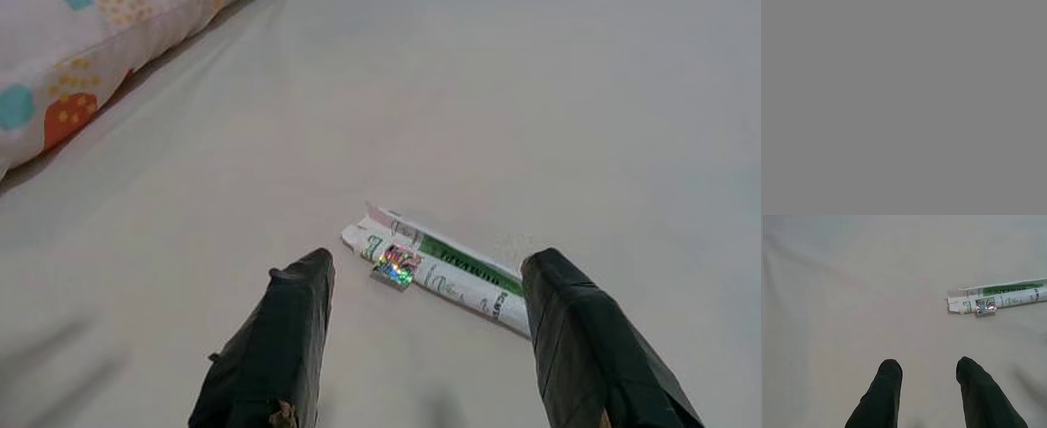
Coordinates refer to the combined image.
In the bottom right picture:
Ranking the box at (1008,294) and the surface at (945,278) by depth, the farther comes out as the surface at (945,278).
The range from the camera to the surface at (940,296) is 30.3 centimeters.
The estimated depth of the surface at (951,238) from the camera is 37.4 centimeters.
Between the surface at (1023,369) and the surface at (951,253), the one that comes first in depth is the surface at (1023,369).
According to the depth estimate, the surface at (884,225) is 44.5 centimeters from the camera.
